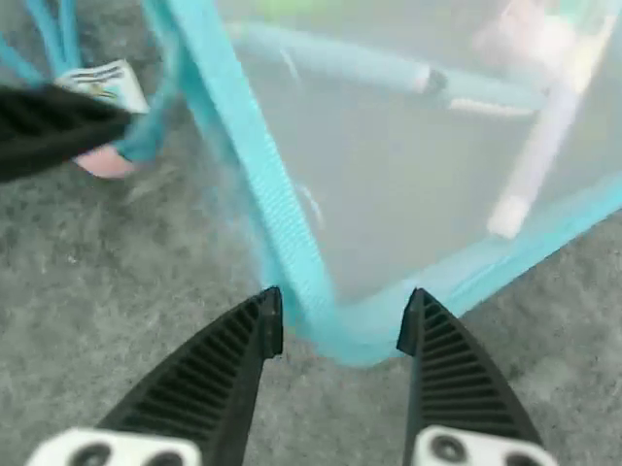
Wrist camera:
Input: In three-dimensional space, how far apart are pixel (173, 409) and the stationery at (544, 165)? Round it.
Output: About 20 cm apart.
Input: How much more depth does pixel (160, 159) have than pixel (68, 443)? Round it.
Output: 12 cm.
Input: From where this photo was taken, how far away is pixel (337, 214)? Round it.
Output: Maybe 20 cm.
